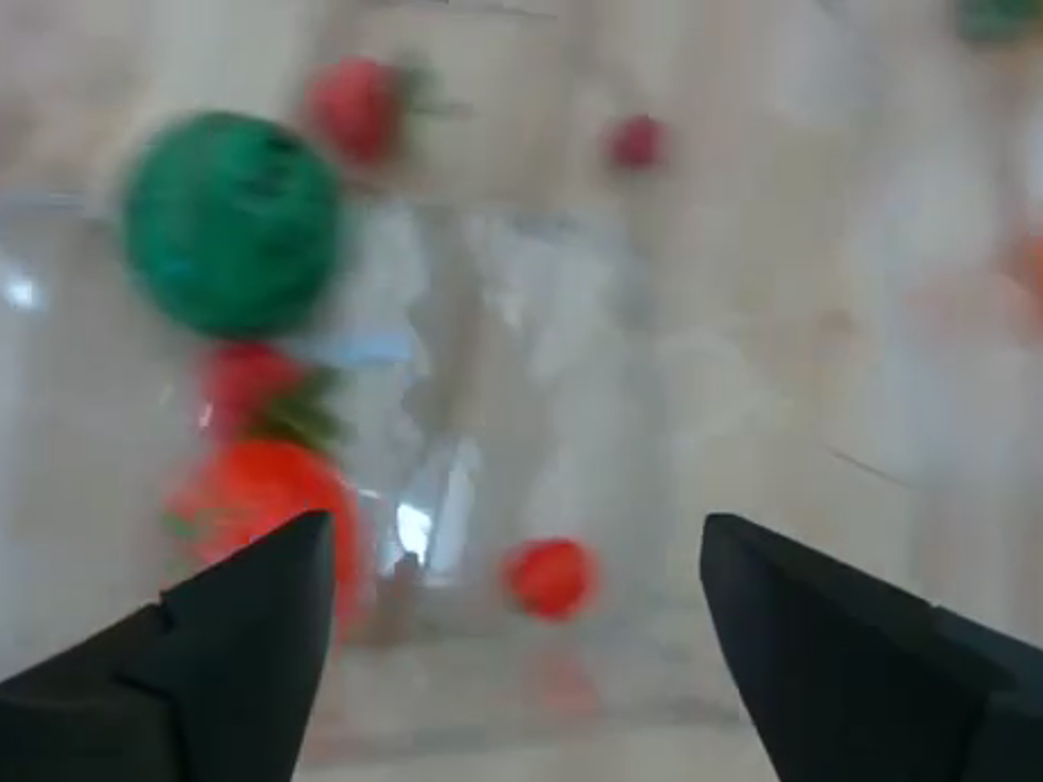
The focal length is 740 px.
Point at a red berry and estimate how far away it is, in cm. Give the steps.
Position in the image: (354, 112)
Endpoints: (354, 57), (354, 162)
Apparent size = 162 − 57 = 105 px
Real size ≈ 3.3 cm
Depth = focal length × real size ÷ apparent size = 740 × 3.3 ÷ 105 = 23.3 cm
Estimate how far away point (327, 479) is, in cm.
18.8
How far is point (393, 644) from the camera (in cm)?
22.5
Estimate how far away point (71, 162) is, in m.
0.233
